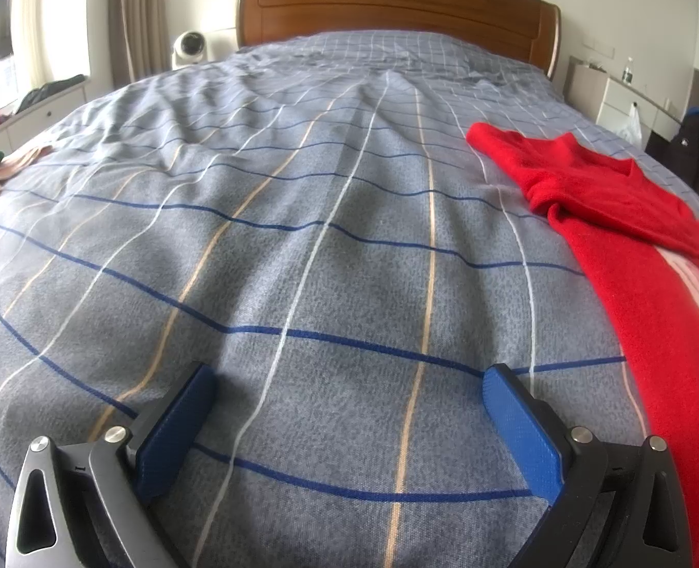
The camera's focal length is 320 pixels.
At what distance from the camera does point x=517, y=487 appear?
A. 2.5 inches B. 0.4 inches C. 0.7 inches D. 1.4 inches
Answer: A
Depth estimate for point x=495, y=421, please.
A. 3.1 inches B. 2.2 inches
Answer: A
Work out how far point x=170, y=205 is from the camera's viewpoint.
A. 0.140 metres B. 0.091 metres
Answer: A
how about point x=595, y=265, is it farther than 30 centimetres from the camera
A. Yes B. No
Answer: B
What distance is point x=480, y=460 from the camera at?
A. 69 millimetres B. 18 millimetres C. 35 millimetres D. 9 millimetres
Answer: A
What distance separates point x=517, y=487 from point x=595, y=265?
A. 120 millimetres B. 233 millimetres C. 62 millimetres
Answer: A
